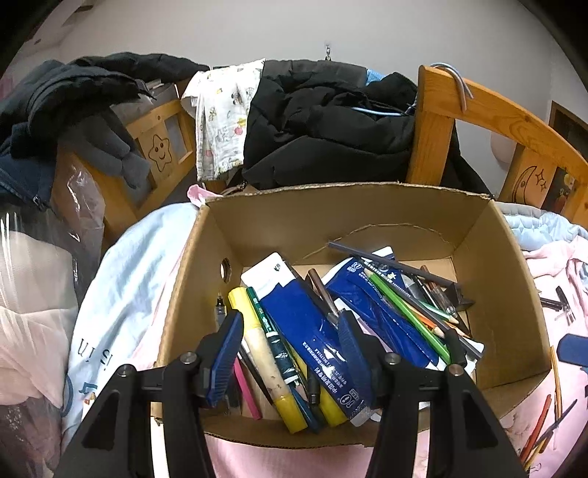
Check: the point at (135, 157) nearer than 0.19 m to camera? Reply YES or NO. NO
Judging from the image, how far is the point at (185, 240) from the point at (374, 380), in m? 0.306
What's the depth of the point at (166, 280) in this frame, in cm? 25.6
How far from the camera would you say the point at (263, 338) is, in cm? 17.7
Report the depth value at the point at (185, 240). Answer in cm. 30.4
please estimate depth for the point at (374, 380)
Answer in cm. 6.6
